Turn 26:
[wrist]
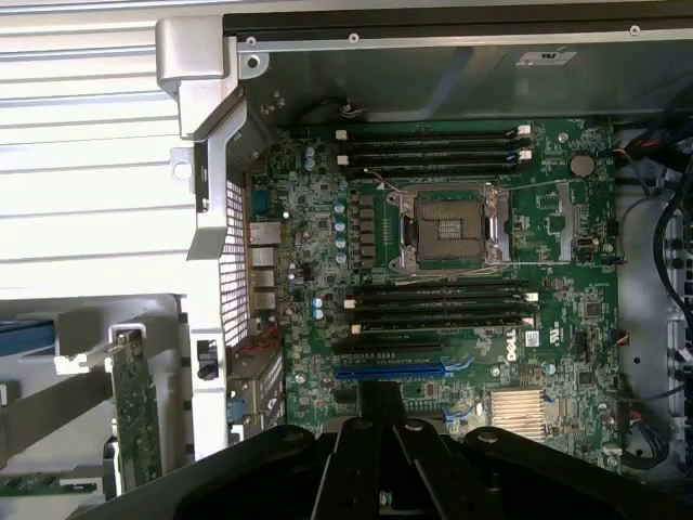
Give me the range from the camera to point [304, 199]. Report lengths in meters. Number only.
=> 0.354
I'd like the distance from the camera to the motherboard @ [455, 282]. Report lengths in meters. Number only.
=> 0.352
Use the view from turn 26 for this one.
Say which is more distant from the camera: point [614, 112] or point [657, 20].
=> point [614, 112]
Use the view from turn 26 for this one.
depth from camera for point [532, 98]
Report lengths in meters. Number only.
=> 0.310
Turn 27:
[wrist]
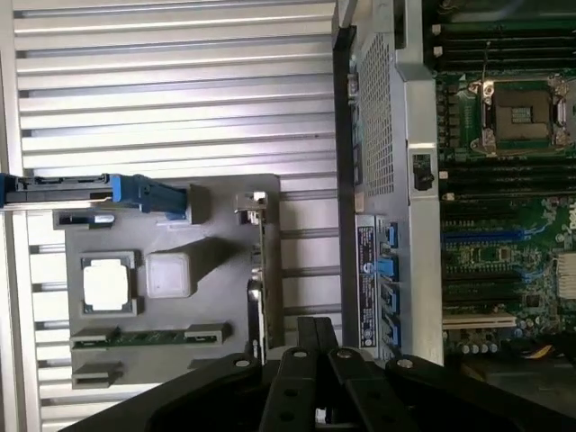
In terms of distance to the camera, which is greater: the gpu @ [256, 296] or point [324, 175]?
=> point [324, 175]
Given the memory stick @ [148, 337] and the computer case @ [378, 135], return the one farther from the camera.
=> memory stick
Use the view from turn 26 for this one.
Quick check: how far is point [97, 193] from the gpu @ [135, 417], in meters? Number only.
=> 0.198
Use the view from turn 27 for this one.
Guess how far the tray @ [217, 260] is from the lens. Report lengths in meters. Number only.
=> 0.340
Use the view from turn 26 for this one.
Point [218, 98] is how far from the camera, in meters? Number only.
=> 0.207
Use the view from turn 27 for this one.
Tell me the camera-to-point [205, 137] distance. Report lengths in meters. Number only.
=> 0.363
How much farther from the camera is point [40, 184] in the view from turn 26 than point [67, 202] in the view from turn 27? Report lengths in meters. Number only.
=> 0.170
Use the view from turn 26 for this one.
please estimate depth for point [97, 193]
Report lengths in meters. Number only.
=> 0.377
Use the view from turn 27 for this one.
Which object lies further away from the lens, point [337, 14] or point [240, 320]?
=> point [240, 320]
